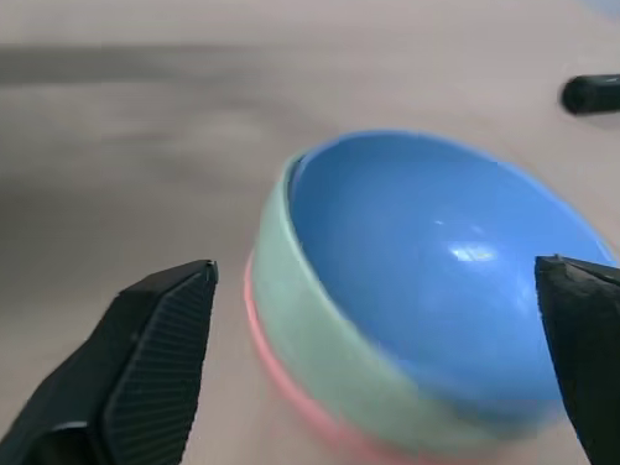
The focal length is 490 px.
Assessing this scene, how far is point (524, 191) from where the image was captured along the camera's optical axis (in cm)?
21.7

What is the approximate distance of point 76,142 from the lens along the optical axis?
12.50 inches

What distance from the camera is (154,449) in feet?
0.225

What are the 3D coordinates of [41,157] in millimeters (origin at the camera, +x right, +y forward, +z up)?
(-166, 305, 46)

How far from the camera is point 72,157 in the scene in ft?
1.009

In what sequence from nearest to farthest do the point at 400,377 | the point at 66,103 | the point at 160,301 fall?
the point at 160,301, the point at 400,377, the point at 66,103

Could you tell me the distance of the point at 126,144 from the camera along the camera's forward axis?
0.321m

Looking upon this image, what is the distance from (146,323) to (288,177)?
0.115 meters

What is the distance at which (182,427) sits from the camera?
0.080m

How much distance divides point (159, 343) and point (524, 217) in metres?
0.190

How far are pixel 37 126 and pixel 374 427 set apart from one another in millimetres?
297

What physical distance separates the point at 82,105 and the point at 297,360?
27.8cm

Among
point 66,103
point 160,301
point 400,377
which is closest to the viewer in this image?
point 160,301

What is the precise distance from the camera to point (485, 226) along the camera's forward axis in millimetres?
226

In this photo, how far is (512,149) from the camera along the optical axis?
386mm

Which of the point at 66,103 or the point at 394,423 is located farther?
the point at 66,103

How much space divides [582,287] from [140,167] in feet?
0.905

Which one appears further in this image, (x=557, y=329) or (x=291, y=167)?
(x=291, y=167)

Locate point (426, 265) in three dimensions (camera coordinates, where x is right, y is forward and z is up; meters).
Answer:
(0.054, 0.227, -0.015)

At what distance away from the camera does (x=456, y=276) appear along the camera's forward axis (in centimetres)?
22.4

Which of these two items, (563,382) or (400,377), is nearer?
(563,382)

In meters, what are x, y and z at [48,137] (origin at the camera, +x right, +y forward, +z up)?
(-0.169, 0.319, 0.061)

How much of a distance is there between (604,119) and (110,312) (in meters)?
0.502
